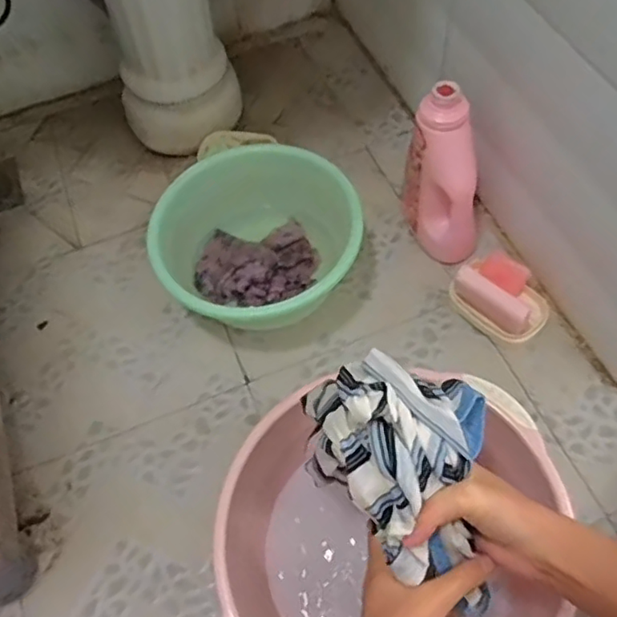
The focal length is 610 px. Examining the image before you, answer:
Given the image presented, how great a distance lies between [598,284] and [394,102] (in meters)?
0.509

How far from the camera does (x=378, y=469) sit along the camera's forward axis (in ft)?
1.338

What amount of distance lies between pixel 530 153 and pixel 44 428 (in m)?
0.679

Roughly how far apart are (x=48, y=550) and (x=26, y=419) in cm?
17.5

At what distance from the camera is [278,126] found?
1031 millimetres

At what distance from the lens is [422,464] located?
15.85 inches

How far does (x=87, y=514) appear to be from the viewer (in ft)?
2.275

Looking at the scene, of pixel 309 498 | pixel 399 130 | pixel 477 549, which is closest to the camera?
pixel 477 549

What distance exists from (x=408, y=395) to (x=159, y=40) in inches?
25.15

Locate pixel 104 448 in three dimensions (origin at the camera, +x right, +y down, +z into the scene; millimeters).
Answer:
(-246, 168, 735)

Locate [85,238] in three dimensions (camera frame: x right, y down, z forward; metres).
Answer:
(-0.333, -0.105, 0.911)

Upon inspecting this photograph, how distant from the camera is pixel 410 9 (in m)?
0.873

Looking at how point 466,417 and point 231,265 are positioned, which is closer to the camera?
point 466,417

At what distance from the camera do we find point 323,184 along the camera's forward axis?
80.4 cm

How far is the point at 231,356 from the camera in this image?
2.583ft

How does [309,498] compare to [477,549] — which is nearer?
[477,549]

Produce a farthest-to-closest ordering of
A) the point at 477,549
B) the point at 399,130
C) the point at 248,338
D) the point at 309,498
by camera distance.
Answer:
the point at 399,130 > the point at 248,338 > the point at 309,498 > the point at 477,549

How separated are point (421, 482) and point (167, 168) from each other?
2.391 ft

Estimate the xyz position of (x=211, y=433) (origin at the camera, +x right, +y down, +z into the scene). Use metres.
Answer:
(-0.115, 0.150, 0.729)

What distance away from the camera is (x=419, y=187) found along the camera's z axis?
2.579 ft

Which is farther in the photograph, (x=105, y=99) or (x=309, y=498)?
(x=105, y=99)

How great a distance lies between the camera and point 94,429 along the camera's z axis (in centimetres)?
74.9

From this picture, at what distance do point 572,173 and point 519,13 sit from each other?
0.179 metres
